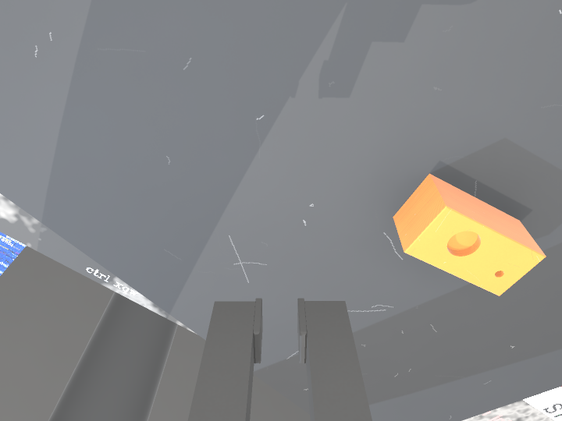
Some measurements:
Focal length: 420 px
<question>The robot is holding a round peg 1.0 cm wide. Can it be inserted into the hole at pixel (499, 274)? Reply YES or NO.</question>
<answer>NO</answer>
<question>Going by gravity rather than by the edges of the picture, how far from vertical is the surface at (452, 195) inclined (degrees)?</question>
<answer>0</answer>
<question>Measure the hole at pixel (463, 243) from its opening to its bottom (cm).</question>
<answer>0.5</answer>
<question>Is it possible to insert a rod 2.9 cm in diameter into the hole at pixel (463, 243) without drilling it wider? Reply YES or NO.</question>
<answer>NO</answer>
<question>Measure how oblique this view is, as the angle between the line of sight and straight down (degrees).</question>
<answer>34</answer>
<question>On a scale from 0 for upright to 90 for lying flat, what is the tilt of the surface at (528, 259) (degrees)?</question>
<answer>90</answer>
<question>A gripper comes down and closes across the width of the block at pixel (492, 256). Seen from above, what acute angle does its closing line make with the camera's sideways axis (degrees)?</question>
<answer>66</answer>
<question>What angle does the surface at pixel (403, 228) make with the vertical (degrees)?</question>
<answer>0</answer>
